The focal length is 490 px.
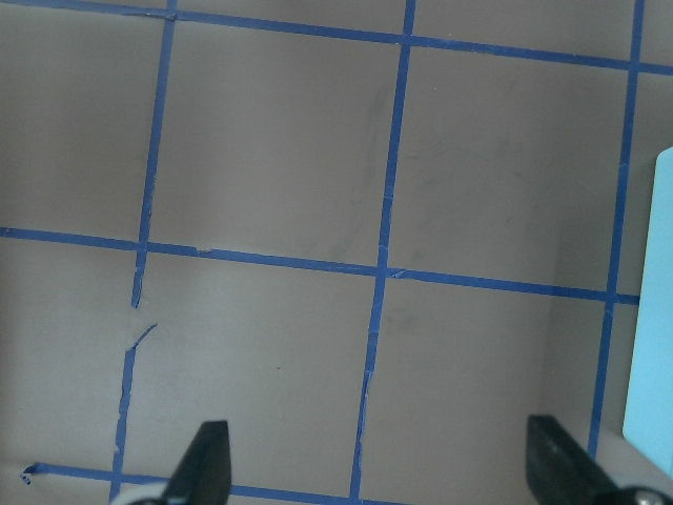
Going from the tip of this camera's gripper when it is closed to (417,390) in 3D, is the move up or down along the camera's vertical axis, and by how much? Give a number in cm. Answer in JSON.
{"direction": "down", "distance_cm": 8.5}

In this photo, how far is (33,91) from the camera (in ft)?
1.62

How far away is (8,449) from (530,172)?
60.9 cm

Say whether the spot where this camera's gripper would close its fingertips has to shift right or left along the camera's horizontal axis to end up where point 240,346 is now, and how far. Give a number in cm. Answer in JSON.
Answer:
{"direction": "left", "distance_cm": 11.6}

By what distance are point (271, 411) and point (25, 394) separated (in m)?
0.25

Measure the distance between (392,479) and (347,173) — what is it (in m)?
0.32

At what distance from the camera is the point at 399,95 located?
49.7cm

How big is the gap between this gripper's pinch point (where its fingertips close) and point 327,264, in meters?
0.34

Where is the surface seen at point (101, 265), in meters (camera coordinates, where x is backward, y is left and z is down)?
(-0.497, 0.247, 0.017)

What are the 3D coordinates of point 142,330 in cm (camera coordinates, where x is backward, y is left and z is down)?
(-49.7, 20.5, 8.4)

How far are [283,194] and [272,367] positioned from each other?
0.18 m

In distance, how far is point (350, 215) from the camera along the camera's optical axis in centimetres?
49.7

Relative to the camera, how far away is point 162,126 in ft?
1.63

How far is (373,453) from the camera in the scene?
499 millimetres

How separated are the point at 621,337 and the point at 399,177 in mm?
283

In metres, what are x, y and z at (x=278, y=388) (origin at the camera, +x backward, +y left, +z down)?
(-0.498, 0.066, 0.143)

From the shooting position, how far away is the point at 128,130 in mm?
496

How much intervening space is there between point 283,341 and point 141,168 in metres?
0.23

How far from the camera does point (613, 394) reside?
0.50m

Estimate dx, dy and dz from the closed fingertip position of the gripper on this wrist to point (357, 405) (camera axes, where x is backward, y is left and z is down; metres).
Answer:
(-0.339, -0.004, 0.100)

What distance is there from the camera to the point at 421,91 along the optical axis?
49.7cm

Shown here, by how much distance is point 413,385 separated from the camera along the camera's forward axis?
19.64 inches
